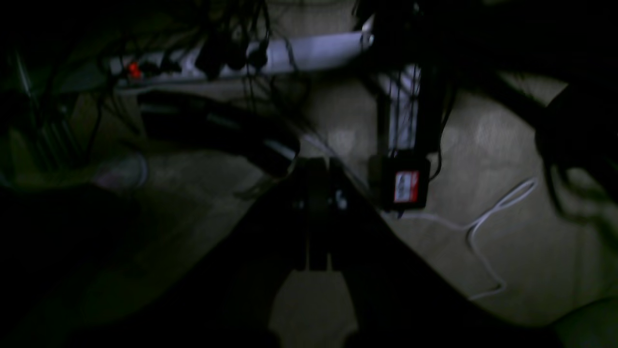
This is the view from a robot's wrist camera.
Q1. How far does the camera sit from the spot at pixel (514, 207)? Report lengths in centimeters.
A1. 51.3 centimeters

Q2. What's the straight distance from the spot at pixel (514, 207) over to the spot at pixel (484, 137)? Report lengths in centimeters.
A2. 16.9 centimeters

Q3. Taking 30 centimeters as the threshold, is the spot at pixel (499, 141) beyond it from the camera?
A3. yep

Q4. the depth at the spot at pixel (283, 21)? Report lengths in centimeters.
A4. 37.0 centimeters

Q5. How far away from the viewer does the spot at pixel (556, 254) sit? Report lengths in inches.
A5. 21.7 inches

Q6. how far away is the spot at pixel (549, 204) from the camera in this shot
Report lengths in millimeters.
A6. 508 millimeters

